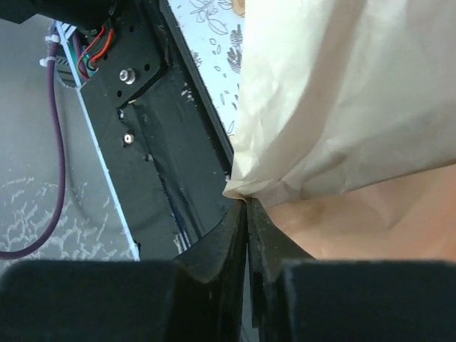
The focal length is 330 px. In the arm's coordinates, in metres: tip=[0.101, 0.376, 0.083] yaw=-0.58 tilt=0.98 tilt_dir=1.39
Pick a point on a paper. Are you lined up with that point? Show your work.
Paper: at (387, 64)
Where the gripper would land if lowered straight down: (304, 192)
Offset right in the picture ≈ 0.058 m
Offset up in the picture ≈ 0.062 m
Picture right, in the arm's axes = (cos(yaw), sin(yaw)) = (cos(-0.58), sin(-0.58)) = (0.836, -0.548)
Picture up, in the arm's axes = (-sin(yaw), cos(yaw)) = (0.548, 0.836)
Move = offset right × picture right + offset up × picture up = 0.058 × (0.836, -0.548) + 0.062 × (0.548, 0.836) = (0.082, 0.020) m
Goal = tip + move = (0.101, 0.376) + (0.082, 0.020) = (0.183, 0.396) m
Distance to move = √(0.082² + 0.020²) = 0.084 m
Lined up (within 0.02 m)? 0.084 ≥ 0.02, so no
